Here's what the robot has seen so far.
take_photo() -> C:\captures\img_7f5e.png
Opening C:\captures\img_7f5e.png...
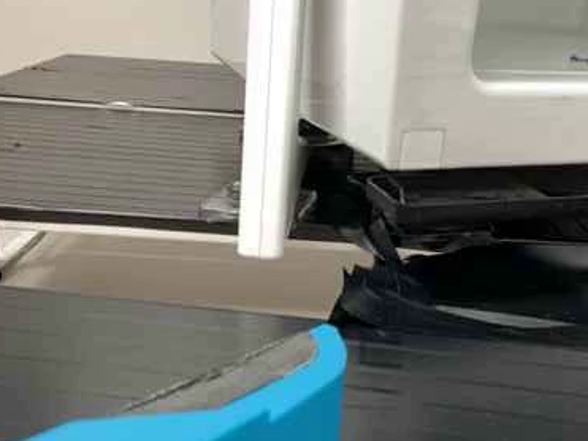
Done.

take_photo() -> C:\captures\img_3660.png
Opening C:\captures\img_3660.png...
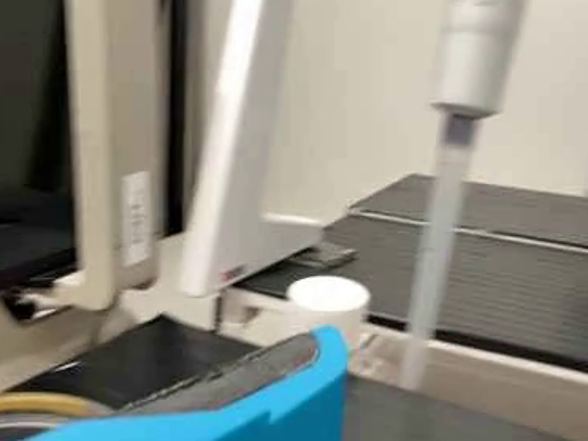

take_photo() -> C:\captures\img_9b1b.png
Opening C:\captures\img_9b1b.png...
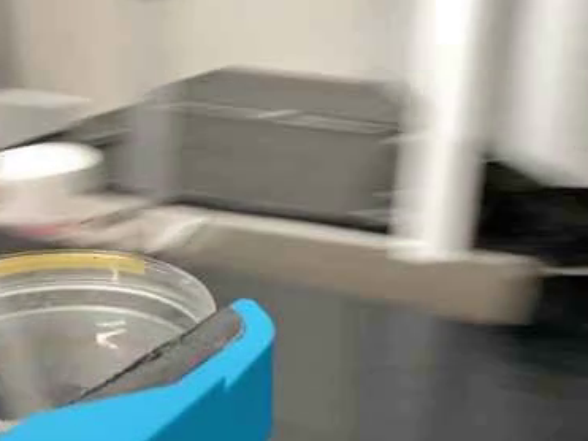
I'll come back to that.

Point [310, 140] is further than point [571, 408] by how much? Around 39.2 centimetres deeper.
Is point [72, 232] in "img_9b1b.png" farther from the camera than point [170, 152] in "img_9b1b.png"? no
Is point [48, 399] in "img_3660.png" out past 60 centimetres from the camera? no
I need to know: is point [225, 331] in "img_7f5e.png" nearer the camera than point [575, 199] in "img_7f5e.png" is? yes
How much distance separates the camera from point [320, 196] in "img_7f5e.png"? About 38.6 centimetres from the camera.
